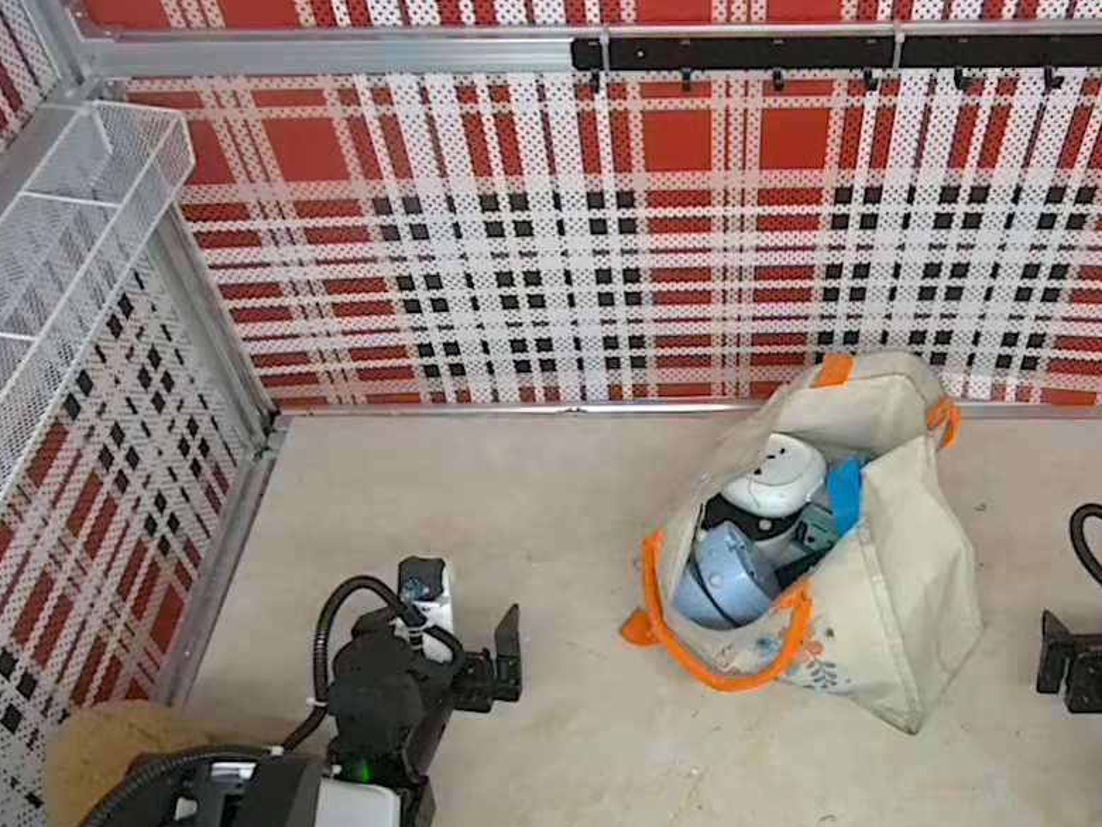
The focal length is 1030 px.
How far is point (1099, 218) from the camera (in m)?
1.084
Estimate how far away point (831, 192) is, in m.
1.062
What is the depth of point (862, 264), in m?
1.136
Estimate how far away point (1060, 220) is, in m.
1.089
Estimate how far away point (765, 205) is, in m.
1.073
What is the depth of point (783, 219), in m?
1.088
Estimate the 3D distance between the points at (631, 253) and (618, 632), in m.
0.409
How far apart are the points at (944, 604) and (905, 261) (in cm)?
40.0
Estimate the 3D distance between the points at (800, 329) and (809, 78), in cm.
31.7
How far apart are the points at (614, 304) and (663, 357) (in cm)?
10.2
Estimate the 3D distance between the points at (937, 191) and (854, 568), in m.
0.445
